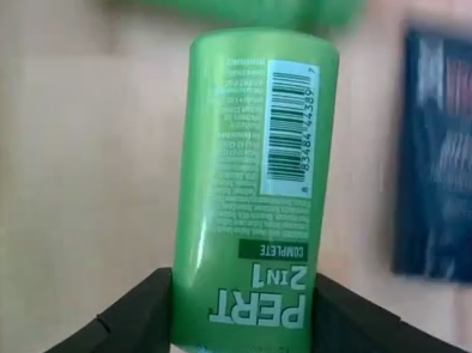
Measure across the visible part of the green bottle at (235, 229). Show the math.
Real size ~ 3.3 cm
Endpoints: (178, 225), (319, 236)
Apparent size = sqrt((319 - 178)**2 + (236 - 225)**2) = 141 px
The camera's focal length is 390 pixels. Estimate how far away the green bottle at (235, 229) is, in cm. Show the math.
Depth = focal length * real size / apparent size = 390 * 3.3 / 141 = 9.1 cm
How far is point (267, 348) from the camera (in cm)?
8.6
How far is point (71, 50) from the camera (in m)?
0.15
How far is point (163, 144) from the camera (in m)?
0.15
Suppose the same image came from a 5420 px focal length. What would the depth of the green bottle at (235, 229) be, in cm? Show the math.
Depth = focal length * real size / apparent size = 5420 * 3.3 / 141 = 126.9 cm
